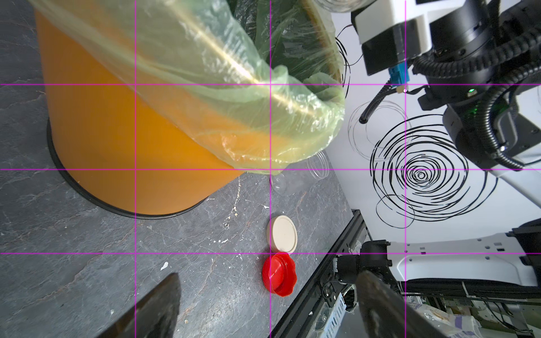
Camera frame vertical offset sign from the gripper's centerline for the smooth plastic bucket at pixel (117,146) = Up.
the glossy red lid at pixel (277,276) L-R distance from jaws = 19 millimetres right.
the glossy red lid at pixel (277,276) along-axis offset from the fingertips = 189 millimetres.
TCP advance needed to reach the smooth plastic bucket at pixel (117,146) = 70 millimetres.
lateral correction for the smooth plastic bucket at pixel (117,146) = Left.
